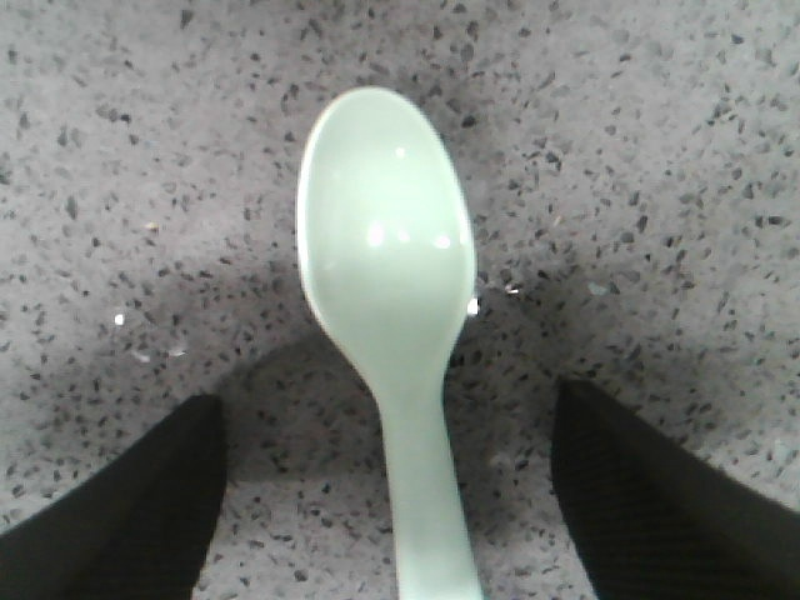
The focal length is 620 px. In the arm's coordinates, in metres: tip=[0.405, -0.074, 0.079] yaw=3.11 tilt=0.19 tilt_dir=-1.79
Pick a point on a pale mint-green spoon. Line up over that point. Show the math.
Pale mint-green spoon: at (384, 236)
Going straight down, the gripper lands at: (386, 429)
Error right in the picture: about -0.001 m
Error up in the picture: about 0.038 m
Picture right, in the arm's axes = (cos(yaw), sin(yaw)) = (cos(3.11), sin(3.11)) = (-1.000, 0.032)
Picture up, in the arm's axes = (-sin(yaw), cos(yaw)) = (-0.032, -1.000)
Move = error right * picture right + error up * picture up = -0.001 * (-1.000, 0.032) + 0.038 * (-0.032, -1.000) = (0.000, -0.038) m
New position = tip + move = (0.405, -0.074) + (0.000, -0.038) = (0.405, -0.112) m
Distance to move = sqrt(0.000^2 + (-0.038)^2) = 0.038 m
Lined up already (within 0.02 m)? 0.038 >= 0.02, so no
